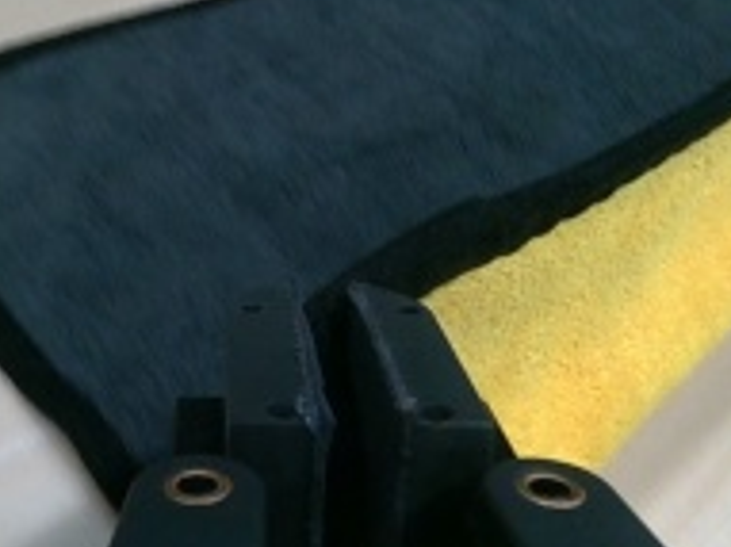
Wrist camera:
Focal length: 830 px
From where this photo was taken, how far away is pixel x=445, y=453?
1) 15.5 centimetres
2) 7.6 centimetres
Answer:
2)
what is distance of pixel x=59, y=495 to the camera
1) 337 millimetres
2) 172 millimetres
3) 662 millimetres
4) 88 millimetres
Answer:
2)
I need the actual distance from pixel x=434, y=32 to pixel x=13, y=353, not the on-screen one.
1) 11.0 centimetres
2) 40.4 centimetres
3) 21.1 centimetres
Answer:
3)
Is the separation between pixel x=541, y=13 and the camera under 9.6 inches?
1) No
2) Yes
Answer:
1)
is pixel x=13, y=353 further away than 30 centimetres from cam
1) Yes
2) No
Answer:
2)
